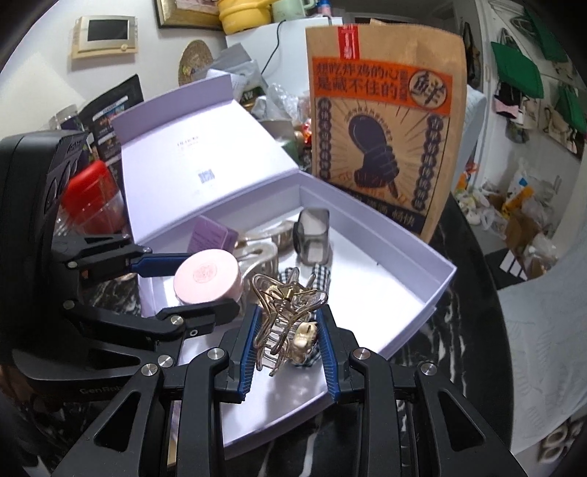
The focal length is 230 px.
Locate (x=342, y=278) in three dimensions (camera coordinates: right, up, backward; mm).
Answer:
(53, -27, -216)

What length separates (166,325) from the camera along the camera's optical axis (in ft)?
0.315

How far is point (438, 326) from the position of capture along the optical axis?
16.3 centimetres

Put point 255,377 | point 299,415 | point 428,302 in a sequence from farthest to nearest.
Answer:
point 255,377, point 428,302, point 299,415

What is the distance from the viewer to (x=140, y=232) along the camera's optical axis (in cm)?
21.9

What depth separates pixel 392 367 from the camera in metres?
0.072

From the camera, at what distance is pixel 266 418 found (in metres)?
0.132

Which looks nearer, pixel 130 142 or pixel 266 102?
pixel 130 142

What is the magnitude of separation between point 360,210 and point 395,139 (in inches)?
3.11

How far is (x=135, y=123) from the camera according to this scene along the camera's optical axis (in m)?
0.268

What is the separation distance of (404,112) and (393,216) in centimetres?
11.0

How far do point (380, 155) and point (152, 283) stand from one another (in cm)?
26.7

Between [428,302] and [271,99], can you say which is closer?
[428,302]

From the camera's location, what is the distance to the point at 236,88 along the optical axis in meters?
0.424

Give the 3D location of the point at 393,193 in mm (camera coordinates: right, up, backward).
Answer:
(105, 58, -206)

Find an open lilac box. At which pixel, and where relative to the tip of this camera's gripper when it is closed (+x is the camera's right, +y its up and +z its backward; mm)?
(445,272), offset (121, 20, -17)

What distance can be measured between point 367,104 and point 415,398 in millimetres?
221

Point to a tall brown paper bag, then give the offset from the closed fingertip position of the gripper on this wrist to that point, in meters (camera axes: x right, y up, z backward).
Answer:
[385,128], offset (0.088, 0.149, -0.045)

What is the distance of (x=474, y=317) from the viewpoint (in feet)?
0.520

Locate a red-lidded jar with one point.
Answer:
[88,198]
